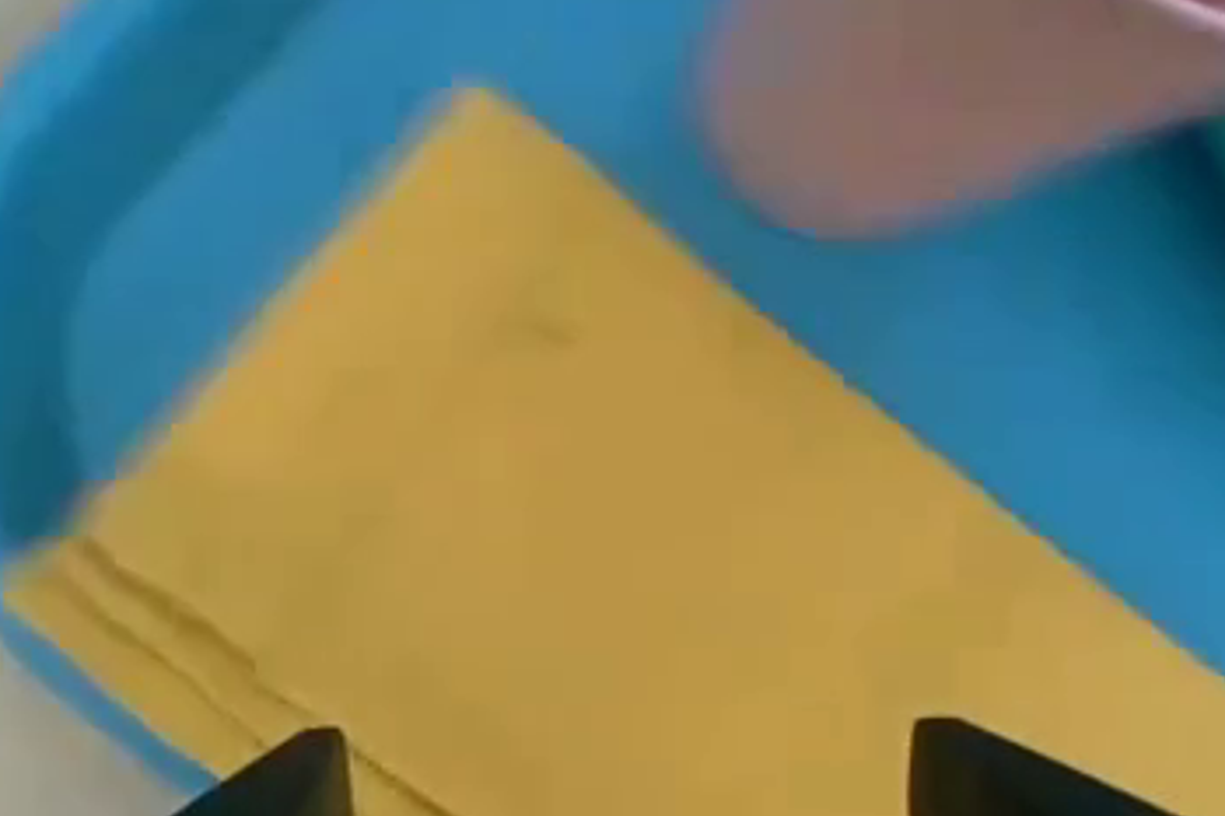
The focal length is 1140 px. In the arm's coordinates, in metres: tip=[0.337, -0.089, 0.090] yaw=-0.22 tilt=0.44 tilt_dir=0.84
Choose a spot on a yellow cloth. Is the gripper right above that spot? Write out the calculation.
Yellow cloth: at (526, 530)
Going straight down, the gripper lands at: (467, 690)
Offset right in the picture ≈ 0.011 m
Offset up in the picture ≈ 0.027 m
Picture right, in the arm's axes = (cos(yaw), sin(yaw)) = (cos(-0.22), sin(-0.22)) = (0.976, -0.218)
Picture up, in the arm's axes = (-sin(yaw), cos(yaw)) = (0.218, 0.976)
Move = offset right × picture right + offset up × picture up = 0.011 × (0.976, -0.218) + 0.027 × (0.218, 0.976) = (0.017, 0.024) m
Goal = tip + move = (0.337, -0.089) + (0.017, 0.024) = (0.354, -0.065) m
Length of the move = √(0.017² + 0.024²) = 0.029 m
Lined up (within 0.02 m)? 0.029 ≥ 0.02, so no
